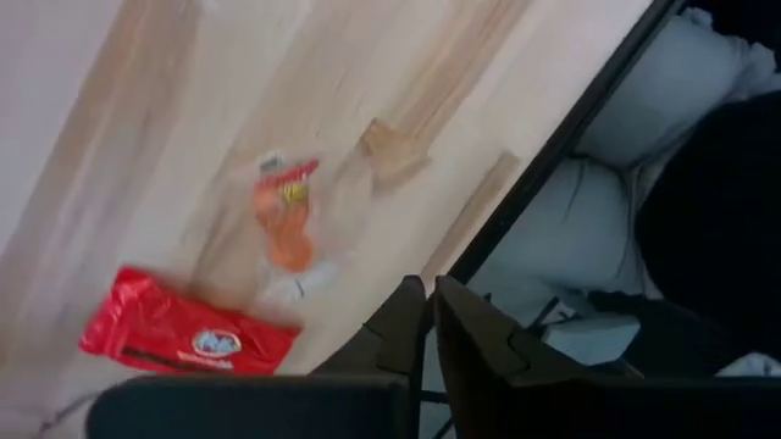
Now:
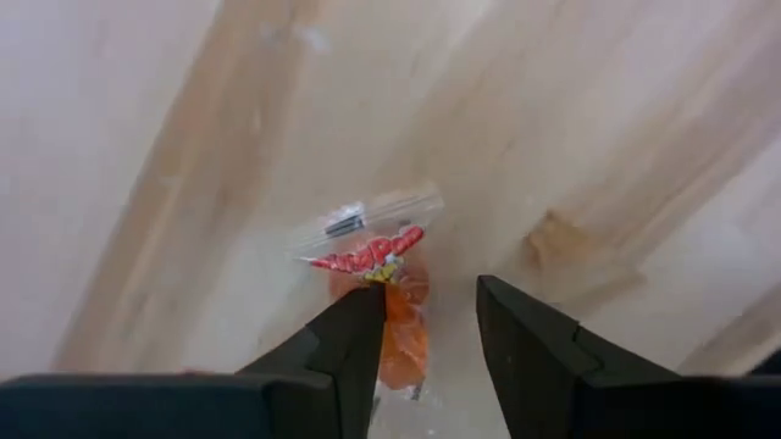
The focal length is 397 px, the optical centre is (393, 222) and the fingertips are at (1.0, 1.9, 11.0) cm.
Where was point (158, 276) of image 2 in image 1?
[95, 189]
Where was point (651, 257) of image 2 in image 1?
[434, 144]
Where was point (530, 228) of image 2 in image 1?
[363, 130]
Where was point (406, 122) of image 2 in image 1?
[278, 66]
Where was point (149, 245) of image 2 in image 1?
[86, 164]
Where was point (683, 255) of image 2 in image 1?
[451, 141]
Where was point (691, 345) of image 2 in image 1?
[462, 200]
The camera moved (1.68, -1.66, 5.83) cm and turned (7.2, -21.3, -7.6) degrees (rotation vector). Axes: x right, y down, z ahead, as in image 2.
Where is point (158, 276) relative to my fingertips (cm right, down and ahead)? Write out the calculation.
In image 1: (95, 189)
Lens distortion: small
Without the rotation = (95, 189) rotated by (-7.2, 21.3, 7.6) degrees = (286, 217)
Shift in x = 286 - 158 = 128 px
Pixels from centre = 286 - 393 = -107 px
Depth = (focal length · move right - pixels from centre · move ahead) / shift = (397 · 1.68 - (-107) · 5.83) / 128 = (666.96 - (-623.81)) / 128 = 1290.77 / 128 = 10.1 cm
Right of the camera = (x - centre x) · depth / focal length = (158 - 393) · 10.1 / 397 = -6.0 cm
Down from the camera = (y - centre y) · depth / focal length = (276 - 222) · 10.1 / 397 = 1.4 cm
From the fingertips = (right, down, depth) - fingertips = (-6.0, 1.4, 10.1) - (1.0, 1.9, 11.0) = (-7.0, -0.5, -0.9) cm
Would the fingertips close on that exact spot? no
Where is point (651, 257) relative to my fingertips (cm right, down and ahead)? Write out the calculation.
In image 1: (434, 144)
Lens distortion: small
Without the rotation = (434, 144) rotated by (-7.2, 21.3, 7.6) degrees = (603, 206)
Shift in y = 206 - 257 = -51 px
Pixels from centre = 206 - 222 = -16 px
Depth = (focal length · move down - pixels from centre · move ahead) / shift = (397 · (-1.66) - (-16) · 5.83) / (-51) = (-659.02 - (-93.28)) / (-51) = -565.74 / (-51) = 11.1 cm
Right of the camera = (x - centre x) · depth / focal length = (651 - 393) · 11.1 / 397 = 7.2 cm
Down from the camera = (y - centre y) · depth / focal length = (257 - 222) · 11.1 / 397 = 1.0 cm
From the fingertips = (right, down, depth) - fingertips = (7.2, 1.0, 11.1) - (1.0, 1.9, 11.0) = (6.2, -0.9, 0.1) cm
Would the fingertips close on that exact spot? no
